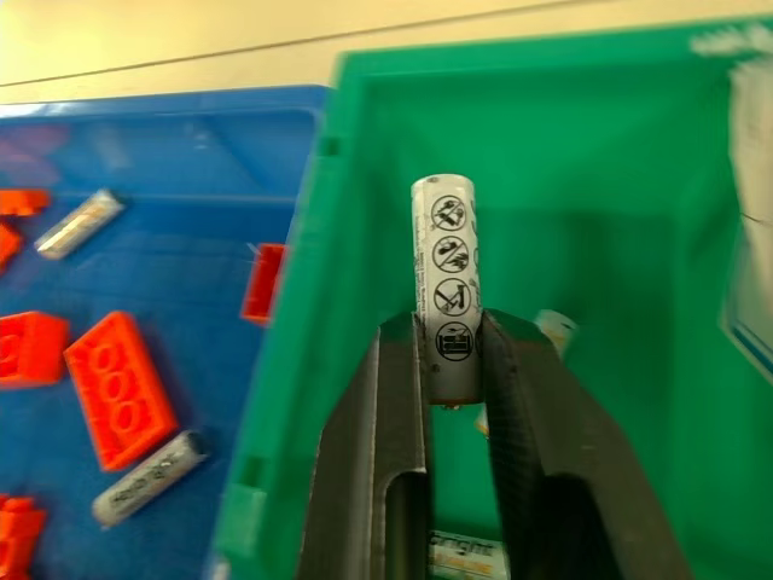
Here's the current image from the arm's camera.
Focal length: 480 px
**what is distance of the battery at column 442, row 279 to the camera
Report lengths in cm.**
9.4

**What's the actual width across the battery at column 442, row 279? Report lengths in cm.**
1.2

